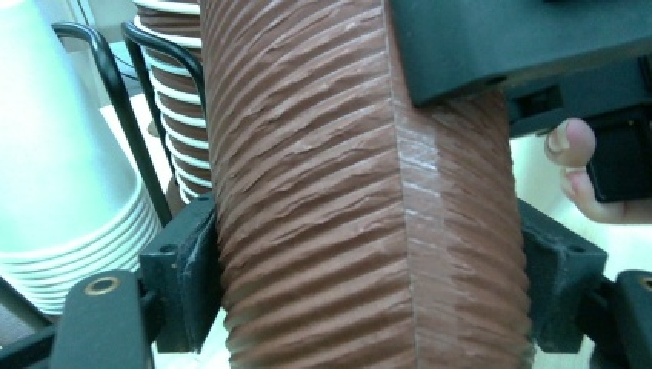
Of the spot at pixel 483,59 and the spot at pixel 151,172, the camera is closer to the spot at pixel 483,59.
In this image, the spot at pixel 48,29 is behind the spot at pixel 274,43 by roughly 0.07 meters.
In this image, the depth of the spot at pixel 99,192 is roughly 0.15 meters.
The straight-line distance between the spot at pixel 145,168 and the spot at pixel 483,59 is 0.15 meters.
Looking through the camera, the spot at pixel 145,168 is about 0.15 meters away.
